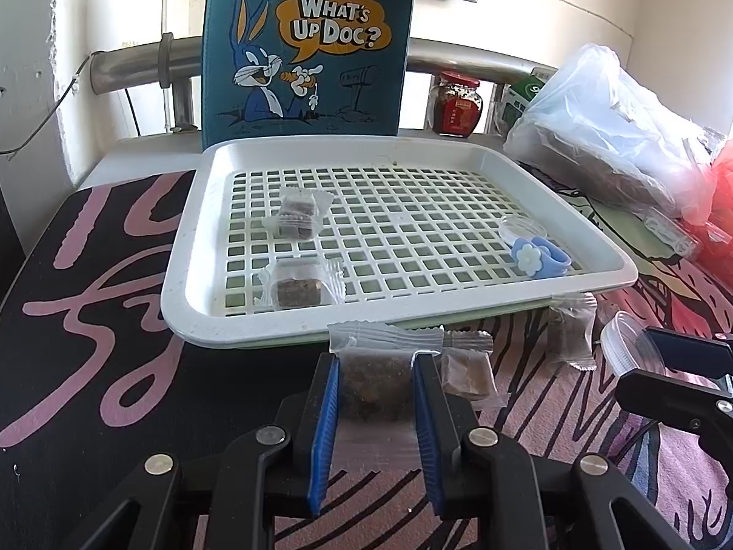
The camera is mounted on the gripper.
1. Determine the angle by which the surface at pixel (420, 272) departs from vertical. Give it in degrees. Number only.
87
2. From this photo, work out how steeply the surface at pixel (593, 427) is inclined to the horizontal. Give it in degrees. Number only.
0
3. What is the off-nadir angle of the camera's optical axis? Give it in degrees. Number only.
52
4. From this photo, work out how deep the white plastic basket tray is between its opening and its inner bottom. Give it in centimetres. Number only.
2.7
